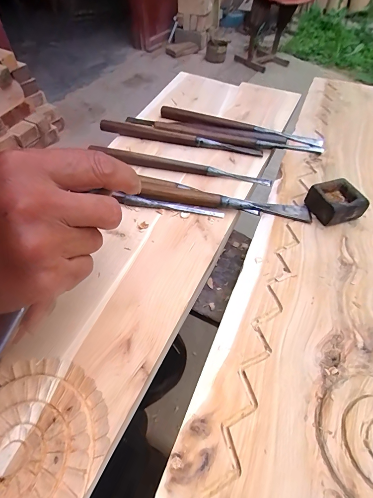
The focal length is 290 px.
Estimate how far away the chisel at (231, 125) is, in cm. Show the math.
Endpoints: (160, 110), (322, 146)
Physical span ≈ 26.4 cm
Apparent span = sqrt((322 - 160)^2 + (146 - 110)^2) = 166 px
Depth = focal length * physical span / apparent span = 290 * 26.4 / 166 = 46.1 cm
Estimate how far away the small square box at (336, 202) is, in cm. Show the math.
Endpoints: (316, 183), (353, 220)
Physical span ≈ 6.0 cm
Apparent span = sqrt((353 - 316)^2 + (220 - 183)^2) = 52 px
Depth = focal length * physical span / apparent span = 290 * 6.0 / 52 = 33.5 cm
